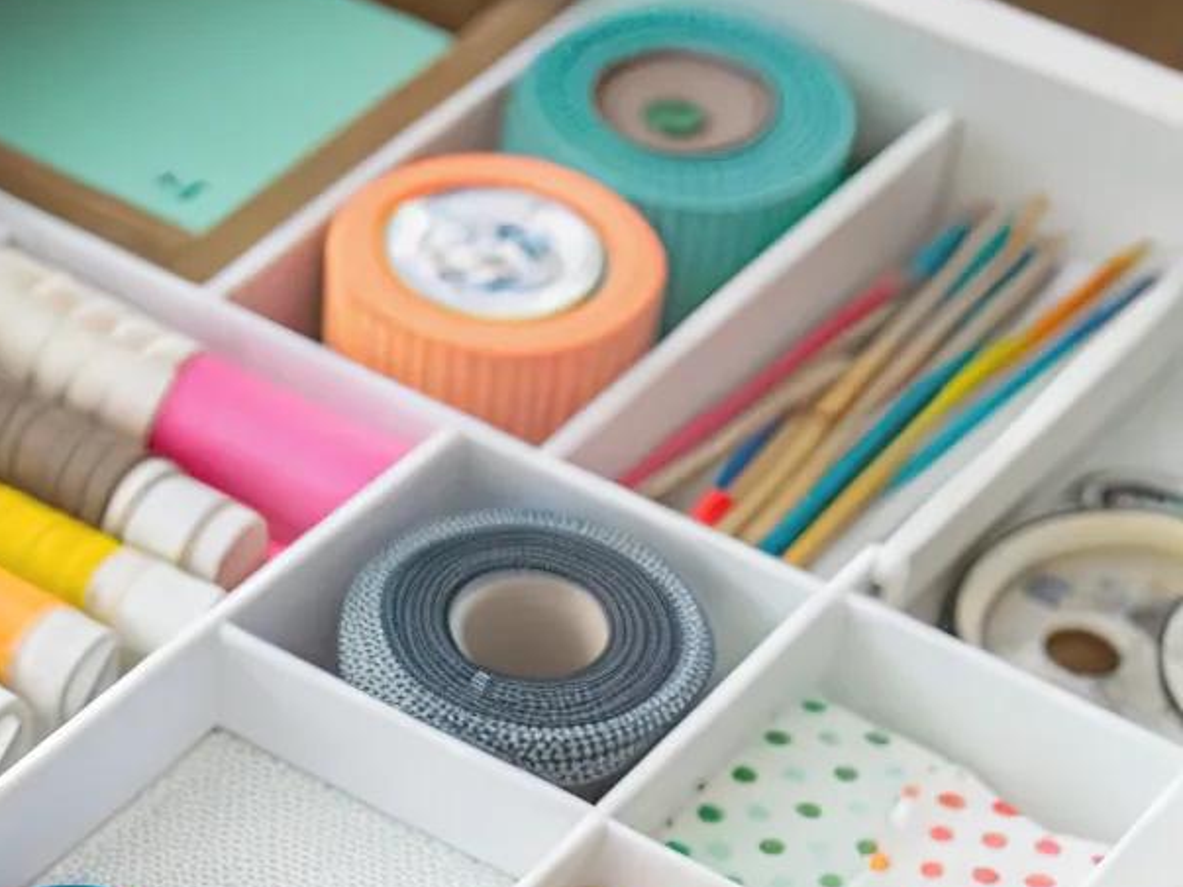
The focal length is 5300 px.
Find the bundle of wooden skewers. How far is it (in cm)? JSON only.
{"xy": [889, 385], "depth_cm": 132.5}
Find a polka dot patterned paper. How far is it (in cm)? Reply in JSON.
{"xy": [883, 842], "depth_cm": 118.0}
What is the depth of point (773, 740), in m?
1.204
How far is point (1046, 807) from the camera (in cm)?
120.4
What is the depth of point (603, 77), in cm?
138.1
